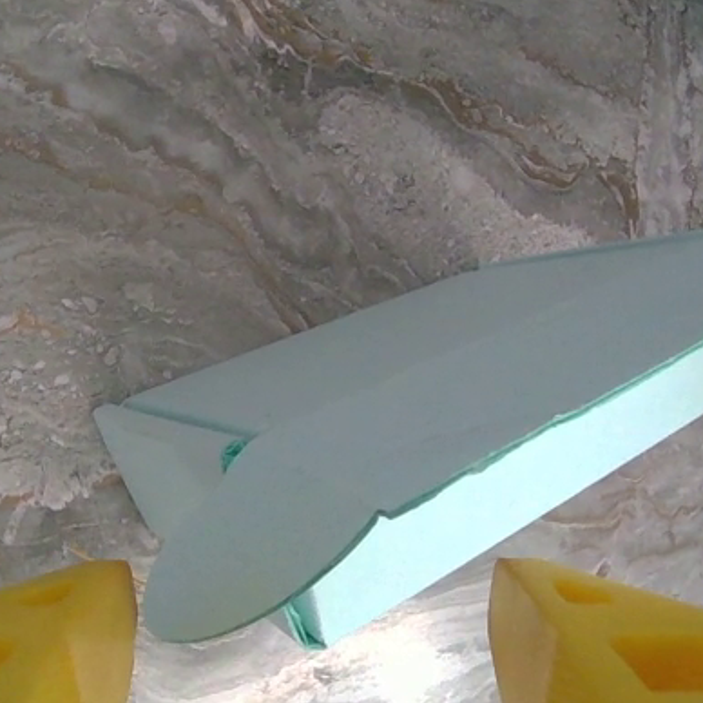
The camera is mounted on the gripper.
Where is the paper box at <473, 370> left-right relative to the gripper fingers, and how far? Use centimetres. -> 3.1 centimetres right.
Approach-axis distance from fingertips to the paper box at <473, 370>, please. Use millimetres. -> 50 millimetres.
